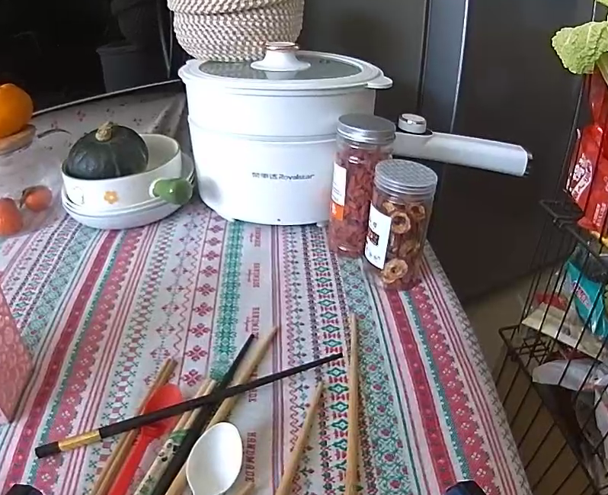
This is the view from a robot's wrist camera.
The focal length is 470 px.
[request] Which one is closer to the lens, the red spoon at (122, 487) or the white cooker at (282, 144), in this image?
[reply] the red spoon
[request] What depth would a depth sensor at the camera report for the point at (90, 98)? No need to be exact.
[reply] approx. 0.65 m
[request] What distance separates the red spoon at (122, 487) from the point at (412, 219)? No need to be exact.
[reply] approx. 0.33 m
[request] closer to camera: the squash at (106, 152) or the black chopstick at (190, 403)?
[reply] the black chopstick
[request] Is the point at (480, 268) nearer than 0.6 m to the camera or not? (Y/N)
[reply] N
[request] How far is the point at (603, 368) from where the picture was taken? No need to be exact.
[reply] approx. 0.39 m
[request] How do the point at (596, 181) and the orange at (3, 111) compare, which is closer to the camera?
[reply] the point at (596, 181)
